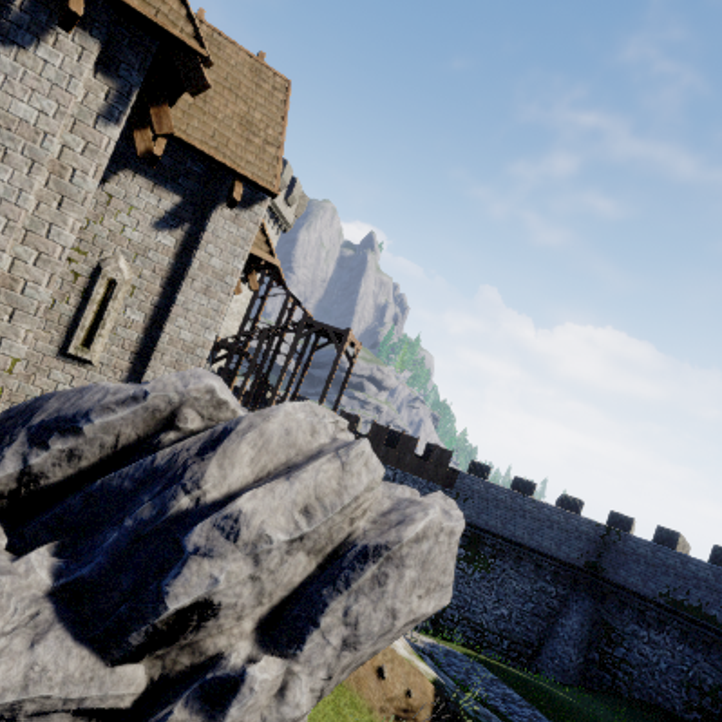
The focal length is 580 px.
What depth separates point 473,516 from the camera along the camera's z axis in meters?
32.9

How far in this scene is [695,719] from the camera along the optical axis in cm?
2598

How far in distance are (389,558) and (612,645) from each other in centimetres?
2866

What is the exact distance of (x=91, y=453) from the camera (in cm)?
677

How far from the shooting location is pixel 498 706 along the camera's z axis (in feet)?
59.0

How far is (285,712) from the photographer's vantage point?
6.23 meters

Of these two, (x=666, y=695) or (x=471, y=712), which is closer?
(x=471, y=712)

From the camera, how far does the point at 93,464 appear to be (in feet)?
22.5

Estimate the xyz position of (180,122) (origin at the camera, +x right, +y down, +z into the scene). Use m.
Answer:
(-3.26, -4.23, 10.13)

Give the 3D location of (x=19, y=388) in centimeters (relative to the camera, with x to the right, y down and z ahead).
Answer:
(-581, 47, 936)

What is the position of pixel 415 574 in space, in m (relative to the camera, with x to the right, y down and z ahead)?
(0.62, 2.56, 6.95)

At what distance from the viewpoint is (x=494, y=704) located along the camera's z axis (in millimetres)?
18008

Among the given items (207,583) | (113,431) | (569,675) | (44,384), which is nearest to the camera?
(207,583)

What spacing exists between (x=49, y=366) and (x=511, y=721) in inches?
628

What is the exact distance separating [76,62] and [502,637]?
109ft

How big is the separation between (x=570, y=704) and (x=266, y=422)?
20420 millimetres

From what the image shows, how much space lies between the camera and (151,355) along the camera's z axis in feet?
33.9

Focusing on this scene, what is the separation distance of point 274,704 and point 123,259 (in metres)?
7.54

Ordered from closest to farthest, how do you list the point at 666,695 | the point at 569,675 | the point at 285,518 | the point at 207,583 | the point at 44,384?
the point at 207,583 → the point at 285,518 → the point at 44,384 → the point at 666,695 → the point at 569,675

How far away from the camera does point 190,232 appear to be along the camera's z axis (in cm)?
1071

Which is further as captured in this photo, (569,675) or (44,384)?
(569,675)

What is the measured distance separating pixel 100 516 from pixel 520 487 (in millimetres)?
33673

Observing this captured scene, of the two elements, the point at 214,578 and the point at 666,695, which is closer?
the point at 214,578
